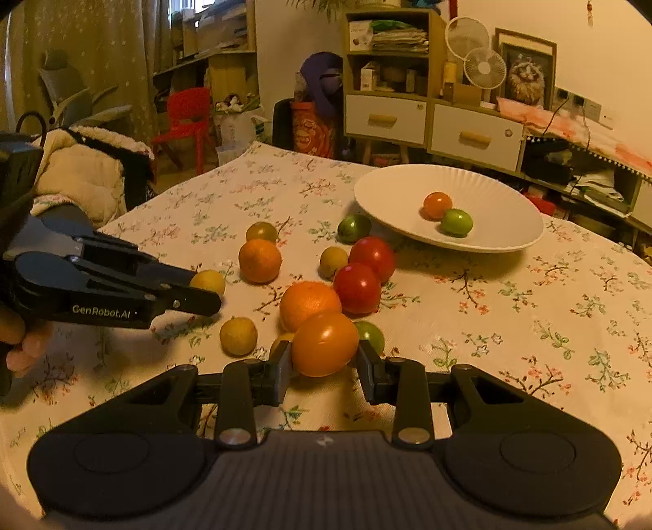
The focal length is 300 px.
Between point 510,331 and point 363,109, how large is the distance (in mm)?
1217

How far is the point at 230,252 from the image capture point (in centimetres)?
29.4

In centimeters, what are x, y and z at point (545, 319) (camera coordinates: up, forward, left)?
(-3.4, 19.9, -18.2)

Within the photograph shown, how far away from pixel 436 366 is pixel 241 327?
5.03 inches

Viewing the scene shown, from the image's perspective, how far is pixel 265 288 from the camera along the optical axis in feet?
0.822

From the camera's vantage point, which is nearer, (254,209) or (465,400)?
(465,400)

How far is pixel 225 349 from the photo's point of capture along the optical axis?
19.1 cm

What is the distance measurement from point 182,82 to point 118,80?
0.528m

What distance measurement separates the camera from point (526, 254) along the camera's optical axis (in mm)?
275

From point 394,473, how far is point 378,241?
20.7 centimetres

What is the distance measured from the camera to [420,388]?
78 mm

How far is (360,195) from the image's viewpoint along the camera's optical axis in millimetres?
301

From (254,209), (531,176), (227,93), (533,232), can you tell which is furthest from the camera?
(227,93)

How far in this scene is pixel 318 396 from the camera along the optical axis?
16.9 centimetres

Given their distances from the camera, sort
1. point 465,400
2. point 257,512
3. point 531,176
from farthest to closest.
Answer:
1. point 531,176
2. point 465,400
3. point 257,512

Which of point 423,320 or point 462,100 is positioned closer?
point 423,320

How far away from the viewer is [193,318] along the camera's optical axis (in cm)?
22.4

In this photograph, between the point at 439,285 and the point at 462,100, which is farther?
the point at 462,100

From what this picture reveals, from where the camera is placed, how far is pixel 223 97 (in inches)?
61.16

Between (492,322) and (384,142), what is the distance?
1.205m

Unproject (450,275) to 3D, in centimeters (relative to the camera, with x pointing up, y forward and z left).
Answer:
(0.2, 24.8, -11.0)

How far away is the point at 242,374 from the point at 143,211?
41.3cm

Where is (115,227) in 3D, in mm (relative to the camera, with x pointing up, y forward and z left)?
(72, 358, 299)
